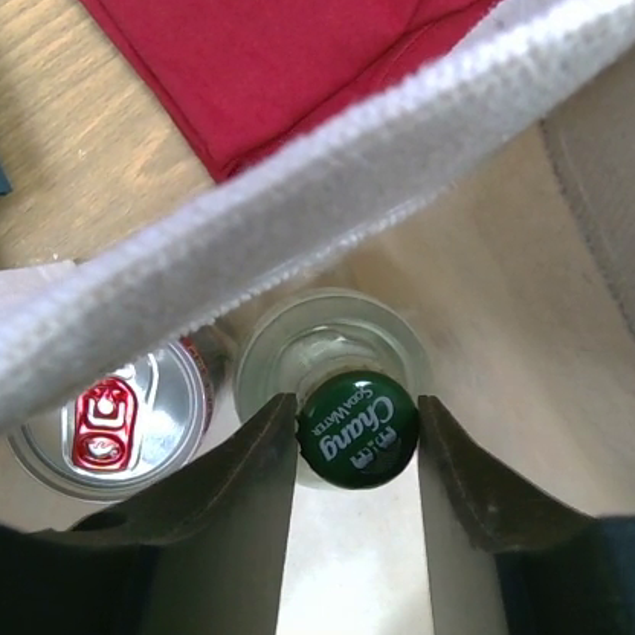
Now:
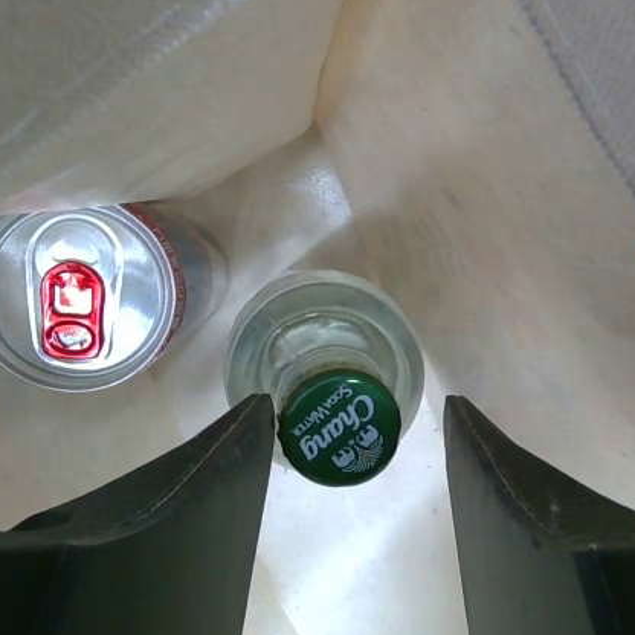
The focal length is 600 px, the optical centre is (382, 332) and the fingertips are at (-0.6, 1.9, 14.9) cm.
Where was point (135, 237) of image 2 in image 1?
[171, 354]
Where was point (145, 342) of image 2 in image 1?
[173, 453]
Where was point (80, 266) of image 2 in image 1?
[115, 381]
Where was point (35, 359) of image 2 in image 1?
[65, 469]
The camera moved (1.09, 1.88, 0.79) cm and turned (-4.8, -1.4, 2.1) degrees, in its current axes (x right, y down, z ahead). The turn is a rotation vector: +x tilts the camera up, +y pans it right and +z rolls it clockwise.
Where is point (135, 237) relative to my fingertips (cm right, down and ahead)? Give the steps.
Same point in image 1: (171, 354)
Lens distortion: small
Corrected for the turn = (171, 354) rotated by (4.8, 1.4, -2.1) degrees = (187, 311)
Shift in y = 311 - 237 = 74 px
Pixels from centre = 311 - 332 = -21 px
Depth = (focal length * move down - pixels from centre * move ahead) / shift = (600 * 1.88 - (-21) * 0.79) / 74 = (1128 - (-16.59)) / 74 = 1144.59 / 74 = 15.5 cm
Right of the camera = (x - centre x) * depth / focal length = (135 - 382) * 15.5 / 600 = -6.4 cm
Down from the camera = (y - centre y) * depth / focal length = (237 - 332) * 15.5 / 600 = -2.5 cm
From the fingertips = (right, down, depth) - fingertips = (-6.4, -2.5, 15.5) - (-0.6, 1.9, 14.9) = (-5.8, -4.4, 0.6) cm
Would the fingertips close on that exact spot? no
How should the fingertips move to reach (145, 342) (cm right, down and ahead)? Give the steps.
Same point in image 1: (173, 453)
Lens distortion: small
Corrected for the turn = (173, 453) rotated by (4.8, 1.4, -2.1) degrees = (196, 408)
Shift in y = 408 - 342 = 66 px
Pixels from centre = 408 - 332 = 76 px
Depth = (focal length * move down - pixels from centre * move ahead) / shift = (600 * 1.88 - 76 * 0.79) / 66 = (1128 - 60.04) / 66 = 1067.96 / 66 = 16.2 cm
Right of the camera = (x - centre x) * depth / focal length = (145 - 382) * 16.2 / 600 = -6.4 cm
Down from the camera = (y - centre y) * depth / focal length = (342 - 332) * 16.2 / 600 = 0.3 cm
From the fingertips = (right, down, depth) - fingertips = (-6.4, 0.3, 16.2) - (-0.6, 1.9, 14.9) = (-5.8, -1.6, 1.3) cm
Would the fingertips close on that exact spot? no
